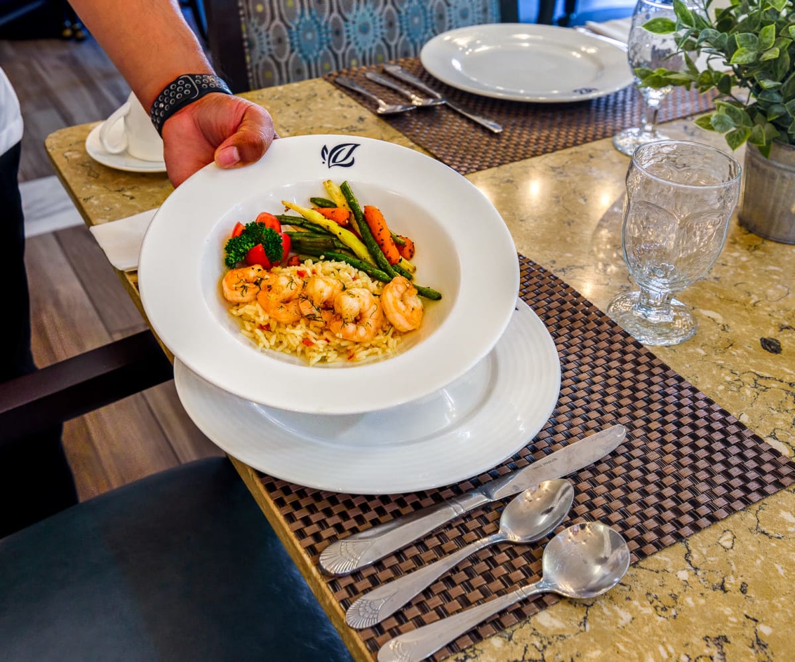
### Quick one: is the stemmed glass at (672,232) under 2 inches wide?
No

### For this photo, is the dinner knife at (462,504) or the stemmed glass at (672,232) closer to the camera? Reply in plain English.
In the comparison between the dinner knife at (462,504) and the stemmed glass at (672,232), the closer to the camera is the dinner knife.

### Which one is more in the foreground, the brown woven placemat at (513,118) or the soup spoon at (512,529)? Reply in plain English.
Looking at the brown woven placemat at (513,118) and the soup spoon at (512,529), the camera sits closer to the soup spoon.

